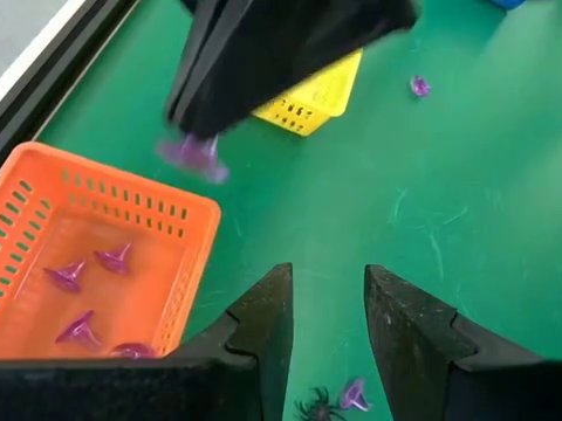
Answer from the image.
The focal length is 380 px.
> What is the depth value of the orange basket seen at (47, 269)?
~22.7 centimetres
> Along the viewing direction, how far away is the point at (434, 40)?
~41.4 centimetres
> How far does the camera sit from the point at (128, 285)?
~24.1 centimetres
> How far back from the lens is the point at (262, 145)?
~30.9 centimetres
